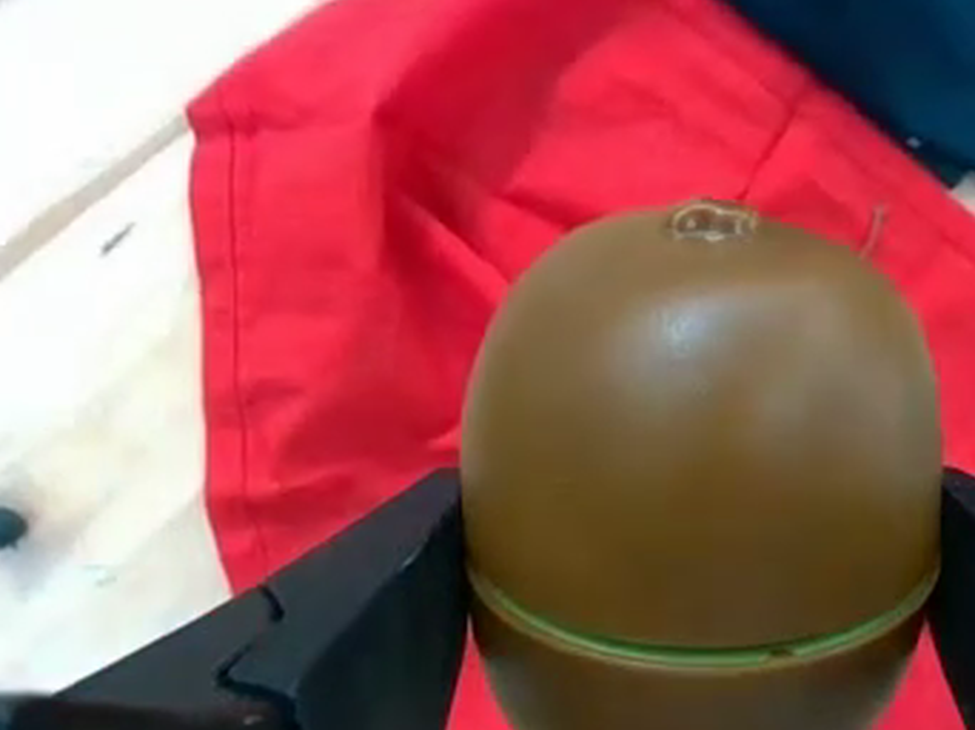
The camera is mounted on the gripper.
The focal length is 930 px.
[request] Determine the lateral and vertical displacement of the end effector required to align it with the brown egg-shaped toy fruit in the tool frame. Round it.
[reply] left 0 centimetres, up 2 centimetres
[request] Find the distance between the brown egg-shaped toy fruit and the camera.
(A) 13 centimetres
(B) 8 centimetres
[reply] (B) 8 centimetres
